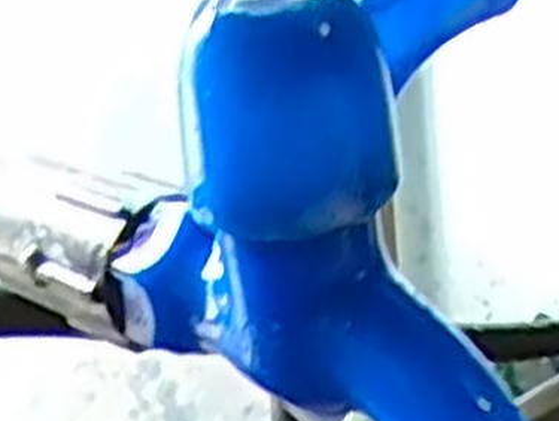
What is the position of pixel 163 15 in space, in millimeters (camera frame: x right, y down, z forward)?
(-40, -67, 417)

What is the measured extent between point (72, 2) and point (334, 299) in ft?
0.987

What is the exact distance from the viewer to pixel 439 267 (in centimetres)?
72.5

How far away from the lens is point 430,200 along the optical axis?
27.90 inches

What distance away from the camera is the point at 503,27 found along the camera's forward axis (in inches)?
28.06

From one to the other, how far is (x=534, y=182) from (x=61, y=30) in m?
0.487

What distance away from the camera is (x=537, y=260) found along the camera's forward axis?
0.953 m

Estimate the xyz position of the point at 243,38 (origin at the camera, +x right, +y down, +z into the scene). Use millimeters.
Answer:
(-4, -21, 150)

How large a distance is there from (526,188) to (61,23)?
498mm

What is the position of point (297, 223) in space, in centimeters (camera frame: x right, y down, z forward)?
(0.2, 0.2, 15.5)

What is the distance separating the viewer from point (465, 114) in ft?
2.727

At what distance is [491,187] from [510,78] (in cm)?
14.5

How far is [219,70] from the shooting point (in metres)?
0.153

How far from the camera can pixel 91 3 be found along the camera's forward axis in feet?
1.421

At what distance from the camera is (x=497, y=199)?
0.902 meters

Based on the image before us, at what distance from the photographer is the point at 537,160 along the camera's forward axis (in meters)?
0.830

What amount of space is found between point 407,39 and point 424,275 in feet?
1.848
